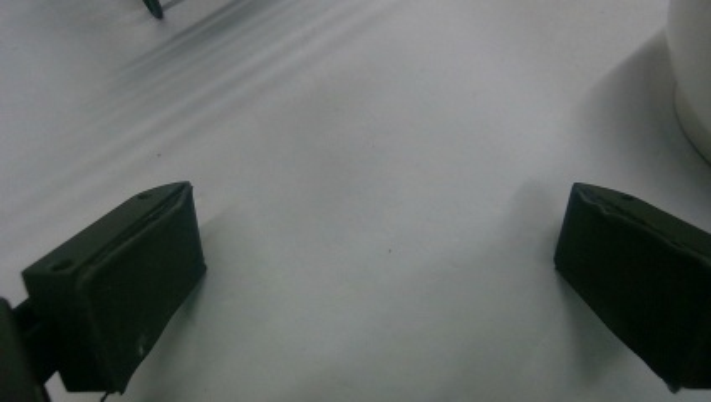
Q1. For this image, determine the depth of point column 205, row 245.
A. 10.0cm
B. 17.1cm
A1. A

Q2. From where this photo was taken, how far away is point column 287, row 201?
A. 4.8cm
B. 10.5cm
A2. B

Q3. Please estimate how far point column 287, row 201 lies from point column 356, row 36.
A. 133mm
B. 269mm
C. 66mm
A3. C

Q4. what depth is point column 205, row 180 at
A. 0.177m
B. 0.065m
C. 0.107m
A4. C

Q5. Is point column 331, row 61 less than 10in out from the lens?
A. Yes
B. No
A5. A

